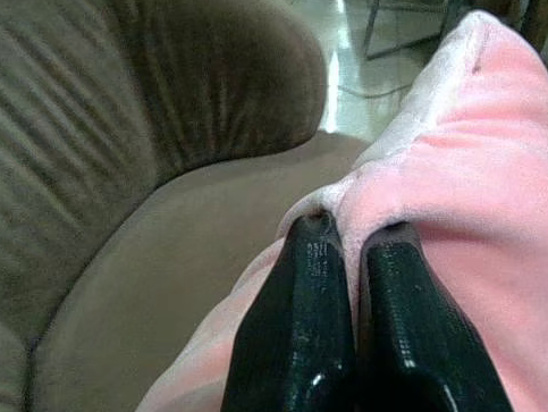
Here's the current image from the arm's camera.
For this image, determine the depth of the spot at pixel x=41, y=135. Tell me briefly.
54 cm from the camera.
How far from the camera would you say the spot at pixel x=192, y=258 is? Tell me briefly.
Somewhere near 59 cm.
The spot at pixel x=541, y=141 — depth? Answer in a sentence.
That's 15 cm.
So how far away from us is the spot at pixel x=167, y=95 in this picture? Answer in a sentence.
It's roughly 67 cm from the lens.
